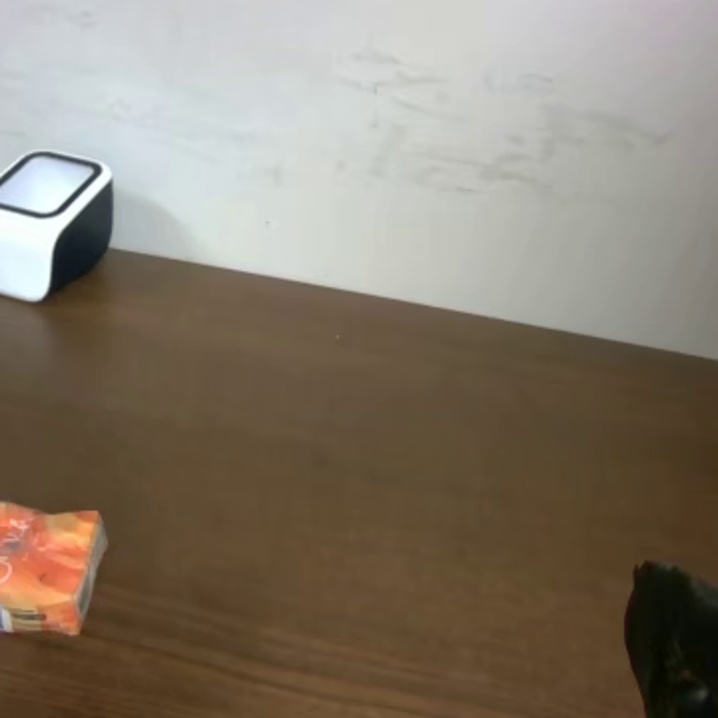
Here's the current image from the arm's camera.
How far is the packet from my fingertips?
Answer: 0.214 meters
